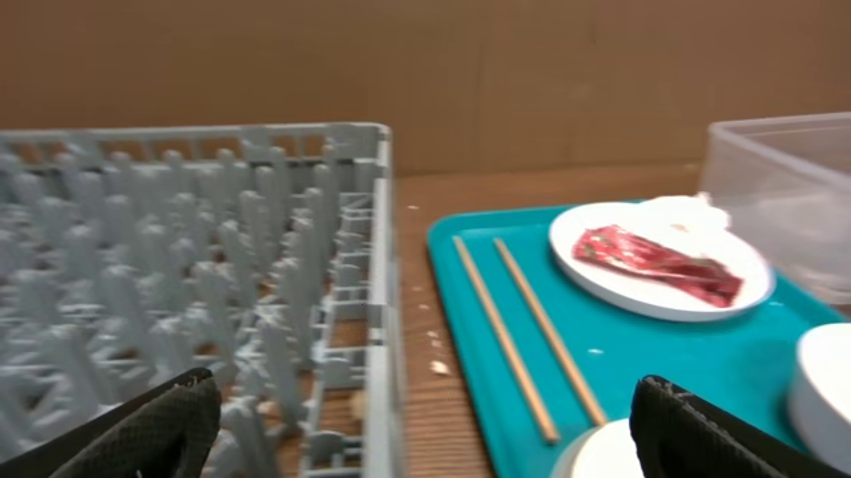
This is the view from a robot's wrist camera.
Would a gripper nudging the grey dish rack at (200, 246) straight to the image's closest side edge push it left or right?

left

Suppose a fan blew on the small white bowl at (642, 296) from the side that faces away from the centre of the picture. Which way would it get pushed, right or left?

left

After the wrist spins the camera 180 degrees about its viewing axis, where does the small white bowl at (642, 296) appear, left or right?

left

